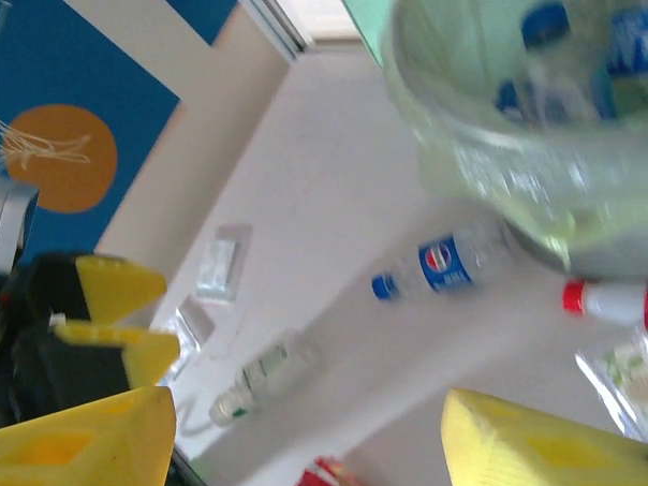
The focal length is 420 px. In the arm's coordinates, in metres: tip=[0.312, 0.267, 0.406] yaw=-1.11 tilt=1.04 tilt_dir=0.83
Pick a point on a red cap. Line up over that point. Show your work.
Red cap: pixel (573, 297)
Going straight down, the gripper lands at: (522, 455)
Gap right in the picture ≈ 0.073 m
Gap up in the picture ≈ 0.132 m
Picture right, in the arm's axes = (cos(yaw), sin(yaw)) = (cos(-1.11), sin(-1.11)) = (0.445, -0.896)
Picture up, in the arm's axes = (-sin(yaw), cos(yaw)) = (0.896, 0.445)
Move = gap right · picture right + gap up · picture up = 0.073 · (0.445, -0.896) + 0.132 · (0.896, 0.445) = (0.151, -0.007) m
Goal = tip + move = (0.312, 0.267) + (0.151, -0.007) = (0.463, 0.260) m
Length of the move = √(0.151² + (-0.007)²) = 0.151 m
Lined up already (within 0.02 m)? 0.151 ≥ 0.02, so no
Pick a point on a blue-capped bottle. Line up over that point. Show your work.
Blue-capped bottle: pixel (470, 256)
Going straight down, the gripper lands at: (522, 455)
Gap right in the picture ≈ -0.006 m
Gap up in the picture ≈ 0.183 m
Picture right, in the arm's axes = (cos(yaw), sin(yaw)) = (cos(-1.11), sin(-1.11)) = (0.445, -0.896)
Picture up, in the arm's axes = (-sin(yaw), cos(yaw)) = (0.896, 0.445)
Move = gap right · picture right + gap up · picture up = -0.006 · (0.445, -0.896) + 0.183 · (0.896, 0.445) = (0.161, 0.087) m
Goal = tip + move = (0.312, 0.267) + (0.161, 0.087) = (0.473, 0.354) m
Length of the move = √(0.161² + 0.087²) = 0.183 m
Lined up already (within 0.02 m)? 0.183 ≥ 0.02, so no
